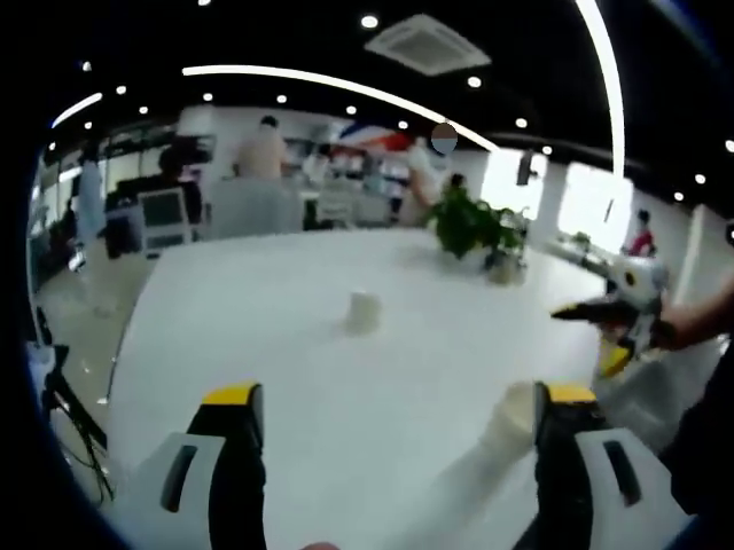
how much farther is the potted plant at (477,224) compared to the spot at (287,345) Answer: My estimate is 37.3cm.
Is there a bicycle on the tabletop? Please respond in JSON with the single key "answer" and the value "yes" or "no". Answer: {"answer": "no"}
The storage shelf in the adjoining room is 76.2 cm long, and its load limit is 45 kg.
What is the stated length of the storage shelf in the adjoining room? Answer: The storage shelf in the adjoining room is stated to be 76.2 cm long.
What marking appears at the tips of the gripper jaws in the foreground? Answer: Yellow patches
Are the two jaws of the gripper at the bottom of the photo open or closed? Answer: The two jaws are open, with a wide gap between them.
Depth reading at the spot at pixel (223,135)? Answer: That's 320.9cm.
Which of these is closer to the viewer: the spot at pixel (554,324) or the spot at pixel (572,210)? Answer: The spot at pixel (554,324), I think.
